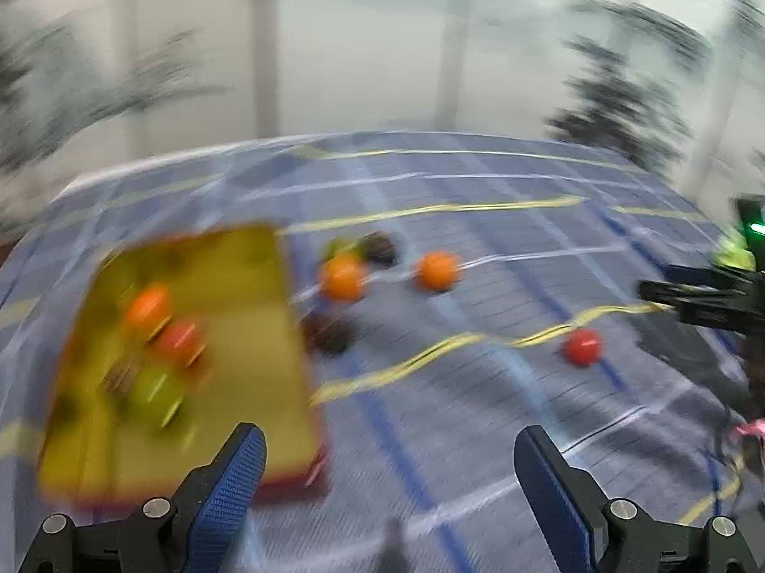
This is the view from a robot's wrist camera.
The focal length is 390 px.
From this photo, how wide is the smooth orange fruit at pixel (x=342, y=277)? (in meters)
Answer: About 0.036 m, judging by the image.
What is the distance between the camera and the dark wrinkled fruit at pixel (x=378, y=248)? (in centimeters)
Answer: Roughly 35.4 cm from the viewpoint.
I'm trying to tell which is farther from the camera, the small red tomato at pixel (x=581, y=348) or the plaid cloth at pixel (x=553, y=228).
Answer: Farther: the plaid cloth
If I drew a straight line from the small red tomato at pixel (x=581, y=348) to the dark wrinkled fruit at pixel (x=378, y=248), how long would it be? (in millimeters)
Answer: ~199 mm
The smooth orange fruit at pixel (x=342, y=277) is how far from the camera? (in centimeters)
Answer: It's roughly 30.7 cm from the lens.
